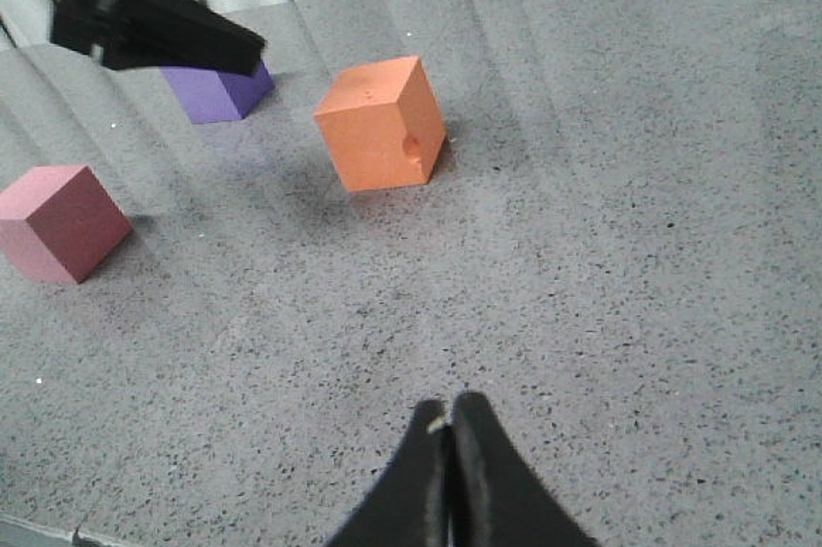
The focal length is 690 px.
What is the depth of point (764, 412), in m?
0.267
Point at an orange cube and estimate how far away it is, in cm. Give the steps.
Pixel: (378, 119)
Opposite edges: (367, 65), (394, 187)
Apparent size = √((394 − 367)² + (187 − 65)²) = 125 px
Actual size ≈ 8.2 cm
Depth = focal length × actual size / apparent size = 690 × 8.2 / 125 = 45.3 cm
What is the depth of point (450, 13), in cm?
66.3
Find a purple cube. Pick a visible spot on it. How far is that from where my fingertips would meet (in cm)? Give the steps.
Where the fingertips would meet: pixel (466, 450), depth ≈ 11.7 cm
Purple cube: pixel (212, 95), depth ≈ 61.3 cm
Forward = object depth − fingertip depth = 61.3 − 11.7 = 49.6 cm
Right of the fingertips ≈ -20.9 cm
Down from the fingertips ≈ -17.6 cm
Distance = √(forward² + right² + down²) = √(49.6² + (-20.9)² + (-17.6)²) = 56.6 cm
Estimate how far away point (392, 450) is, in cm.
30.2
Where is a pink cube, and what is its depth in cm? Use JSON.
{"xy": [61, 222], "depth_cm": 47.0}
